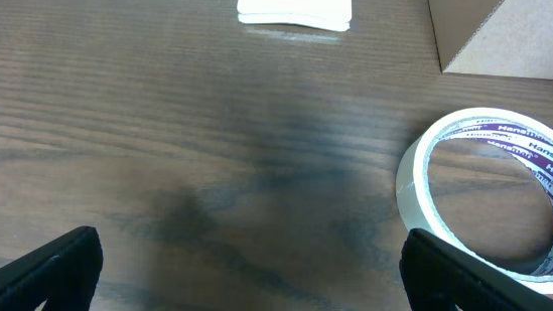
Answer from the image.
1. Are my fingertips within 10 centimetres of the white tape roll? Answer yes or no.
No.
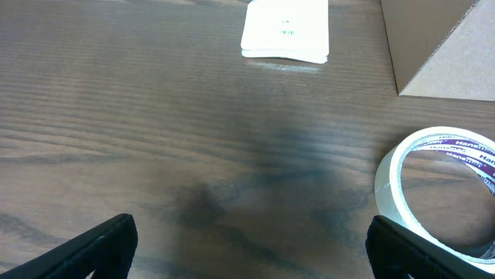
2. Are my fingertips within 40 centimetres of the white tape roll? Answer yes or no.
Yes.
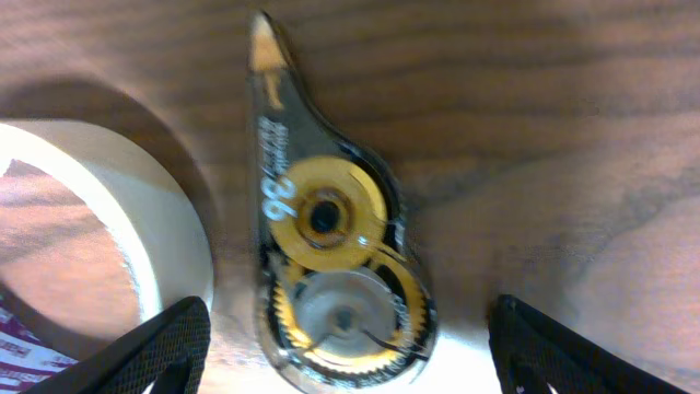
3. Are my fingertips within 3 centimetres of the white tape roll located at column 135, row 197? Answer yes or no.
No.
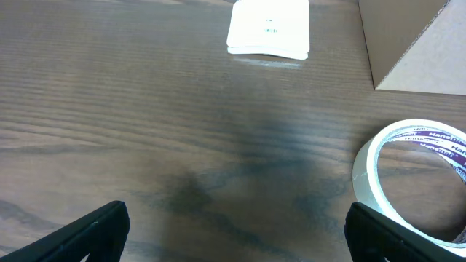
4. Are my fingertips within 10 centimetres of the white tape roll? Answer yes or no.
No.
